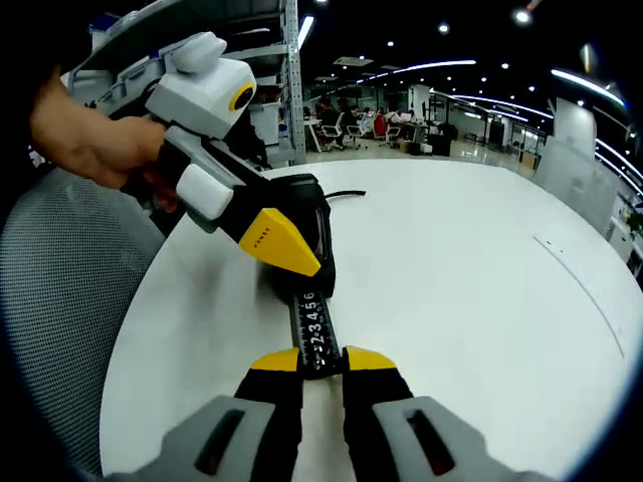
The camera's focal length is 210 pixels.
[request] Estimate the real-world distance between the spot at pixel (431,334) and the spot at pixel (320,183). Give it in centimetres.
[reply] 33.0cm.
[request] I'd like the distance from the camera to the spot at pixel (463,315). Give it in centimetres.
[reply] 14.1cm.
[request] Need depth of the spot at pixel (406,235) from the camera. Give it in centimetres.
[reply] 23.8cm.
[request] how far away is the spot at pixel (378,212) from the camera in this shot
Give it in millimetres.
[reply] 286mm.
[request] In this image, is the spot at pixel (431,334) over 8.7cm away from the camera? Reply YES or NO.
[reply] YES.
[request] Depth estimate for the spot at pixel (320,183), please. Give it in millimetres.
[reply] 391mm.
